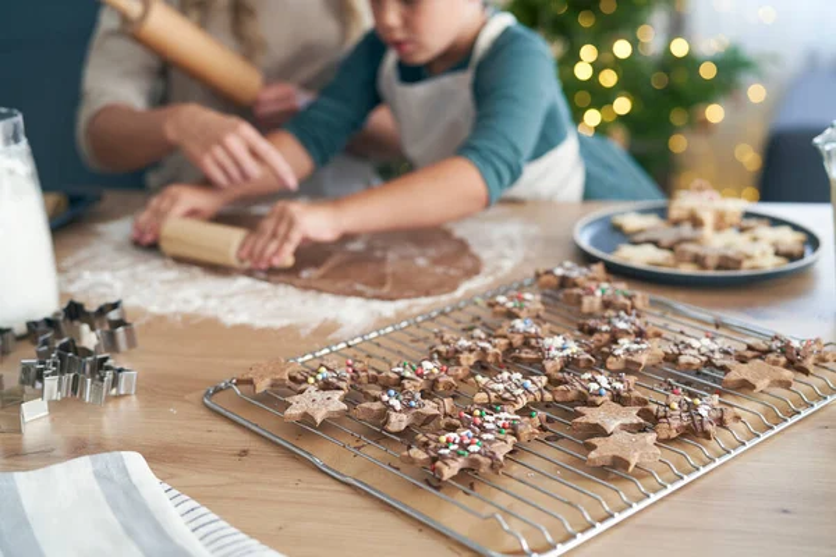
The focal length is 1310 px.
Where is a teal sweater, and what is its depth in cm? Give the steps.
Position in the image: (498, 100)
Edges: (286, 126), (567, 106)
Size in pixels = √((567 - 286)² + (126 - 106)²) = 282 px
Real size ≈ 34.2 cm
Depth = focal length × real size / size in pixels = 1310 × 34.2 / 282 = 158.9 cm
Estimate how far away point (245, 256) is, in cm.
143.2
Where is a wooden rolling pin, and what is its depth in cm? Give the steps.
Position in the image: (206, 242)
Edges: (160, 233), (294, 262)
Size in pixels = √((294 - 160)² + (262 - 233)²) = 137 px
Real size ≈ 15.2 cm
Depth = focal length × real size / size in pixels = 1310 × 15.2 / 137 = 145.3 cm
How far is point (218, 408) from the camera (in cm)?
111.8
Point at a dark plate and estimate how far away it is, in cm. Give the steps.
Position in the image: (610, 237)
Edges: (574, 240), (814, 262)
Size in pixels = √((814 - 574)² + (262 - 240)²) = 241 px
Real size ≈ 26.7 cm
Depth = focal length × real size / size in pixels = 1310 × 26.7 / 241 = 145.1 cm
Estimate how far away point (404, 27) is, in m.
1.548
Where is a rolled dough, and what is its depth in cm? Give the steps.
Position in the image: (378, 265)
Edges: (225, 270), (481, 265)
Size in pixels = √((481 - 225)² + (270 - 265)²) = 256 px
Real size ≈ 28.1 cm
Depth = focal length × real size / size in pixels = 1310 × 28.1 / 256 = 143.8 cm
